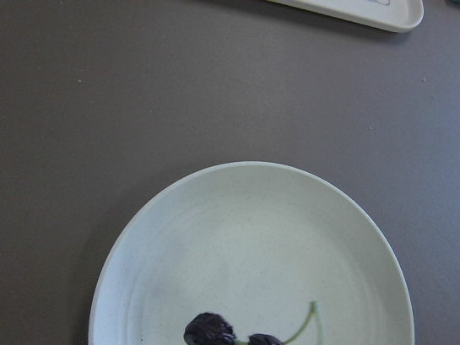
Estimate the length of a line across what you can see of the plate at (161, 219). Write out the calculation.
Actual size ≈ 19.3 cm
Edge pixels: (97, 283), (405, 283)
Size in pixels = 405 − 97 = 308 px
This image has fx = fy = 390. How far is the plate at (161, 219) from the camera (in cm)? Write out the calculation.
Depth = focal length × actual size ÷ size in pixels = 390 × 19.3 ÷ 308 = 24.4 cm
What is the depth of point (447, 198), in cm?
34.0
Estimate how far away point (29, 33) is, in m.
0.261
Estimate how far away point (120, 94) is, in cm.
26.9
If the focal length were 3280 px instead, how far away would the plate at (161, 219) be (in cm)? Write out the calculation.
Depth = focal length × actual size ÷ size in pixels = 3280 × 19.3 ÷ 308 = 205.5 cm
